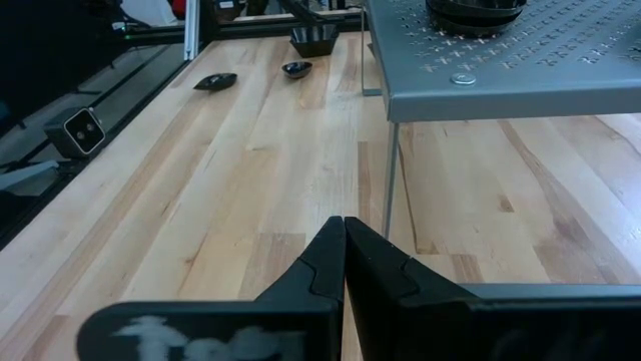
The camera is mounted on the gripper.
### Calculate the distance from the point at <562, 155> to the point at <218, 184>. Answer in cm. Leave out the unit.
35.0

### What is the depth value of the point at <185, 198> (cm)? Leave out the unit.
32.5

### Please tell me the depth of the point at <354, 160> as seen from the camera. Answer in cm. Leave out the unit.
34.8

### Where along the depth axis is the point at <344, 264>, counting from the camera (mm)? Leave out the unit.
74

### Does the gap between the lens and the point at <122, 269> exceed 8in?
yes

